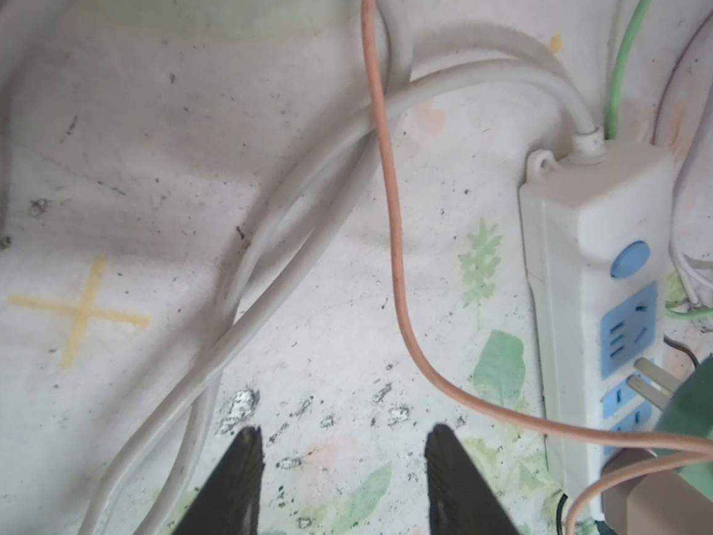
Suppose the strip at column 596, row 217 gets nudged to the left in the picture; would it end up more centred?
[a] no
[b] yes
b

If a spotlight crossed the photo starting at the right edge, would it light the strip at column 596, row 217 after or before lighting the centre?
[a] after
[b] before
b

